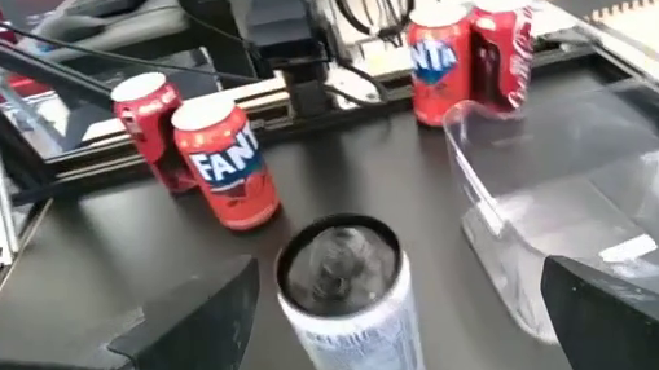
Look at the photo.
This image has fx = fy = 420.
<question>Let me know the depth of the point at (468, 158). Report lengths in cm.</question>
<answer>44.7</answer>
<question>Depth reading at the point at (238, 180) (cm)?</question>
<answer>39.3</answer>
<question>the point at (158, 131) further than 80 centimetres from cam
True or false?</question>
<answer>False</answer>
<question>Say how far the point at (426, 102) is from the point at (587, 120). Report lengths in cm.</question>
<answer>18.0</answer>
